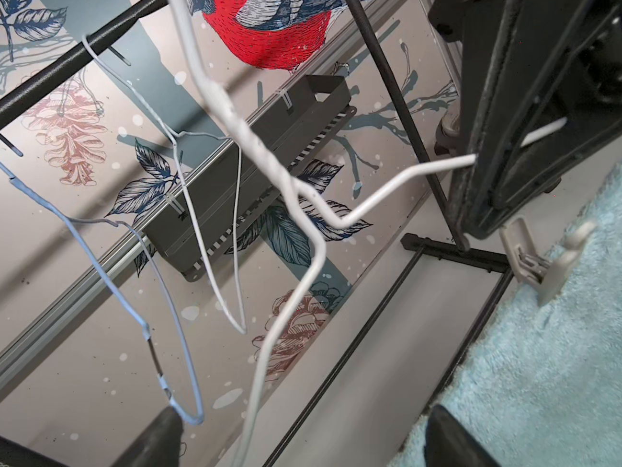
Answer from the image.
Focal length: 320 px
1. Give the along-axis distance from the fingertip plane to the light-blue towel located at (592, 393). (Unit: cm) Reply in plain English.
Only counting the approach direction, the light-blue towel located at (592, 393) is forward of the fingertip plane by 8.2 centimetres.
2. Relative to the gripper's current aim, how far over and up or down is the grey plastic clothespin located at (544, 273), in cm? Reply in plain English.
Pointing the fingers straight at the grey plastic clothespin located at (544, 273) calls for a shift of 11.8 centimetres right and 0.1 centimetres up.
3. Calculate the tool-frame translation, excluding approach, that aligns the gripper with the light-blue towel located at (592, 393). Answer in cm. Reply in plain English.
Aligning the claw with the light-blue towel located at (592, 393) in the tool frame takes 19.1 centimetres right and 9.4 centimetres down.
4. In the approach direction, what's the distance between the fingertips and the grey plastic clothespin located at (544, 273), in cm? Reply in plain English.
For the fingertips to be even with the grey plastic clothespin located at (544, 273), the arm must advance 7.0 centimetres.
